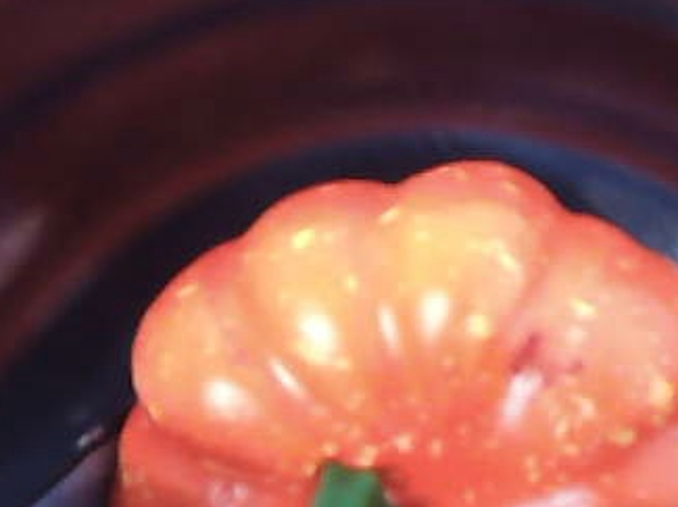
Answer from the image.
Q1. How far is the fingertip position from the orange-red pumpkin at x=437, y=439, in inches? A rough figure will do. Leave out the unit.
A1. 1

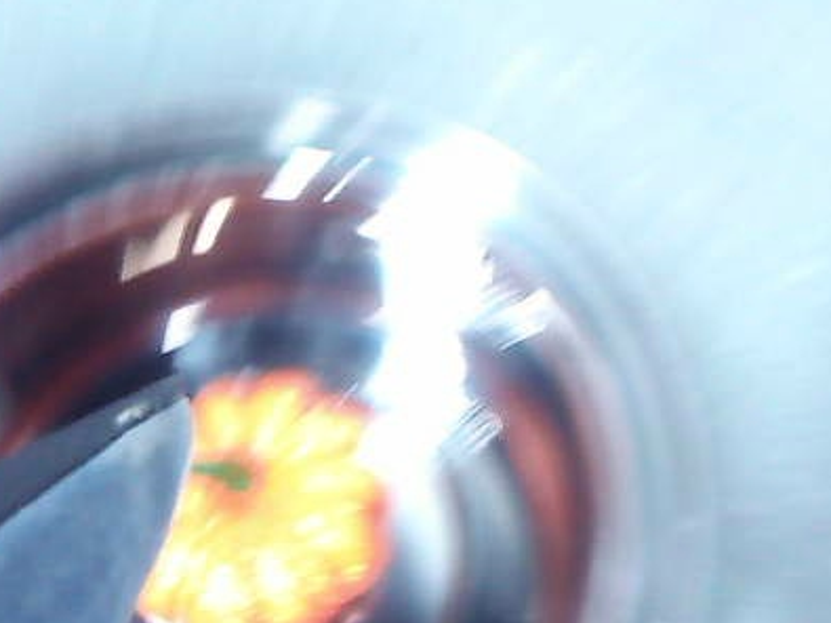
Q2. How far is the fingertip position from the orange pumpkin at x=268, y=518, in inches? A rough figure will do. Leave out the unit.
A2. 7

